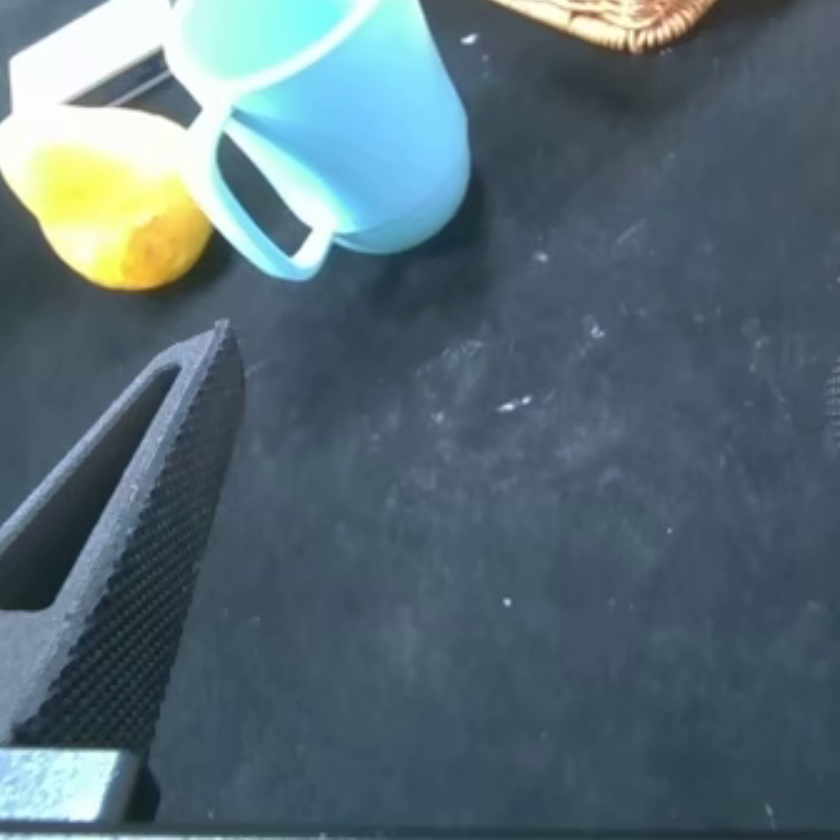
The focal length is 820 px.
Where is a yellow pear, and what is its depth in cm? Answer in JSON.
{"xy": [88, 161], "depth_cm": 30.1}
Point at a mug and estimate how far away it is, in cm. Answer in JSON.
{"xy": [298, 1], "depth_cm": 28.1}
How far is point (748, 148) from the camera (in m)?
0.282
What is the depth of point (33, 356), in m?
0.355
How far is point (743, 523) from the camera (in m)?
0.227
